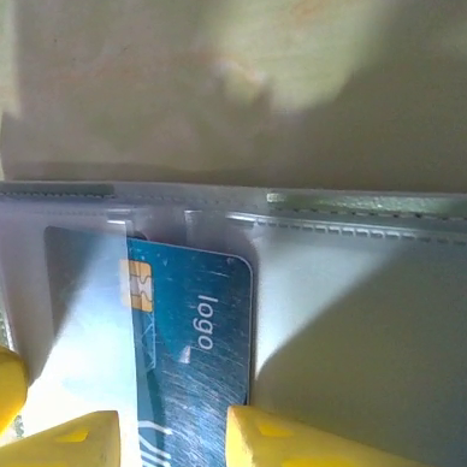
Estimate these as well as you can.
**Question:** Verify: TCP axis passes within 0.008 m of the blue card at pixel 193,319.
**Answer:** No

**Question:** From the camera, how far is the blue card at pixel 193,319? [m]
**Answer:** 0.094

